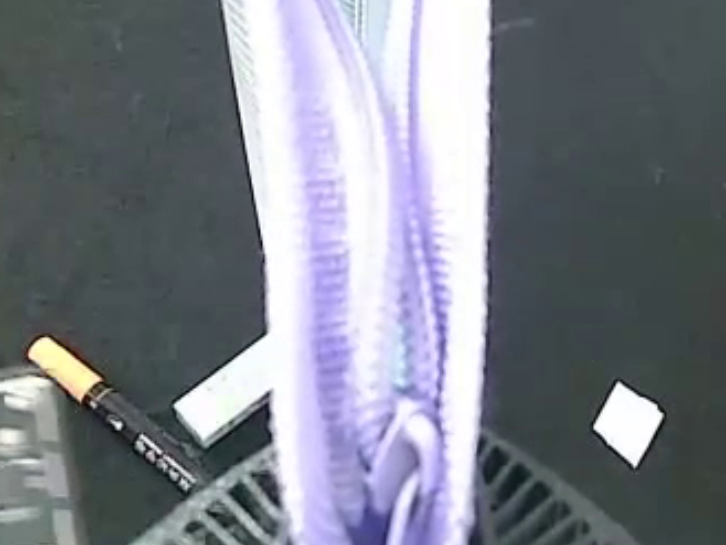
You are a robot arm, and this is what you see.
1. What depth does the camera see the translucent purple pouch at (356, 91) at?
10.6 cm.
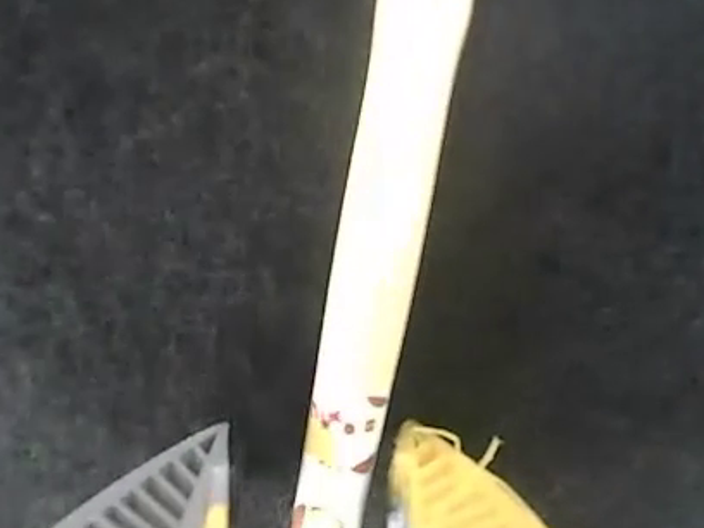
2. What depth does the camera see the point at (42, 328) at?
14.1 cm.
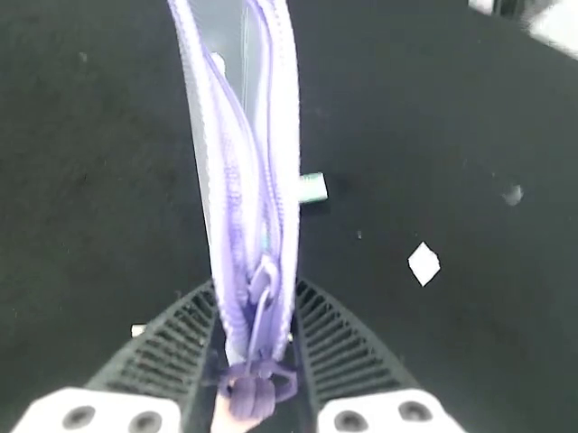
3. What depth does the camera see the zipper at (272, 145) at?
11.0 cm.
